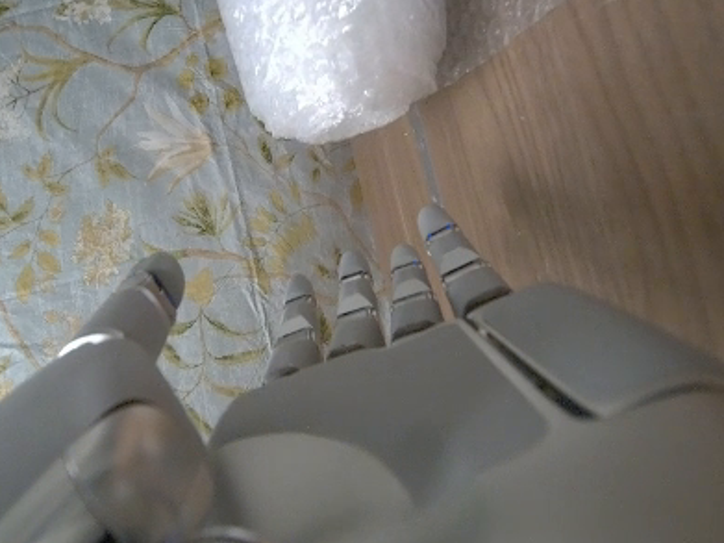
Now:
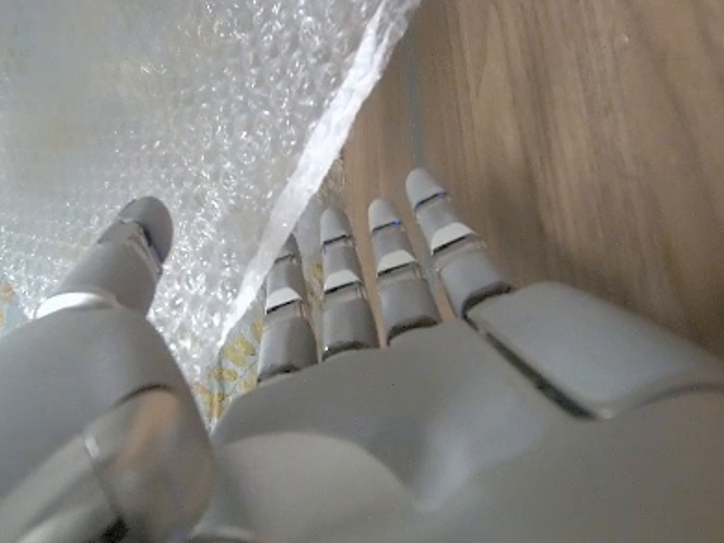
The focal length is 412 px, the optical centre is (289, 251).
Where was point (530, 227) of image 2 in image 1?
out of view
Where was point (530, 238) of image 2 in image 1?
out of view
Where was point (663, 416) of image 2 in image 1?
on the gripper
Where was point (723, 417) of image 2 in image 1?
on the gripper
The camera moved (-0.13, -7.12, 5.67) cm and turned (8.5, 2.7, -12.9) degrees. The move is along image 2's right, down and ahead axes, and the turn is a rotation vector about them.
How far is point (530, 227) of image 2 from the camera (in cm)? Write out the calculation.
Match in image 1: out of view, so can't triangulate
Depth by eye: about 16.6 cm
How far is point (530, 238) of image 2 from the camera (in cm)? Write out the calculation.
Match in image 1: out of view, so can't triangulate
Depth by eye: about 16.6 cm
